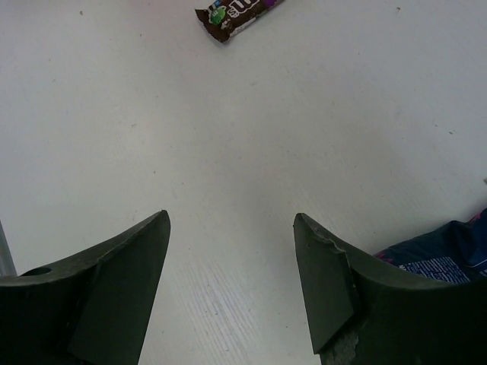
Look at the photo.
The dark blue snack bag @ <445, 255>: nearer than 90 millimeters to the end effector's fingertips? Nope
